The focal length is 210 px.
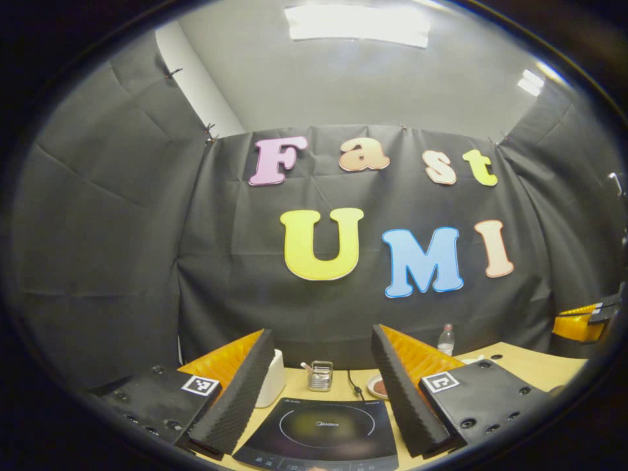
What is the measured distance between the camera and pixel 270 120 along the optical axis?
2.335 meters

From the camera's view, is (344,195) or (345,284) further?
(344,195)

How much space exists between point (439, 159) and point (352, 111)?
167.6 centimetres

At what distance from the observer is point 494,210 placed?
85.8 centimetres

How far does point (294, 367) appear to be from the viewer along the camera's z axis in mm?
718

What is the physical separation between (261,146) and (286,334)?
1145mm

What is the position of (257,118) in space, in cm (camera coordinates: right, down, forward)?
(-74.8, -175.5, 227.6)

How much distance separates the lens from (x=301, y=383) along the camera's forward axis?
579mm

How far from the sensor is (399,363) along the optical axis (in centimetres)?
8.5

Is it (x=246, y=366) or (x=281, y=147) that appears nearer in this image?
(x=246, y=366)

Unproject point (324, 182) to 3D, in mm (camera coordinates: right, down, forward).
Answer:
(52, -294, 984)

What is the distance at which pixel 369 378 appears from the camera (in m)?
0.592

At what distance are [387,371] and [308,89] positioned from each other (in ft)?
8.660

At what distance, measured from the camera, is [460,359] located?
21.92 inches

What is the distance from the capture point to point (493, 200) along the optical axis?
0.885 meters

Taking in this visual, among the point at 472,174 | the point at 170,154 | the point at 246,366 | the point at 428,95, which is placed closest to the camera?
the point at 246,366

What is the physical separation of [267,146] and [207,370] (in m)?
1.266
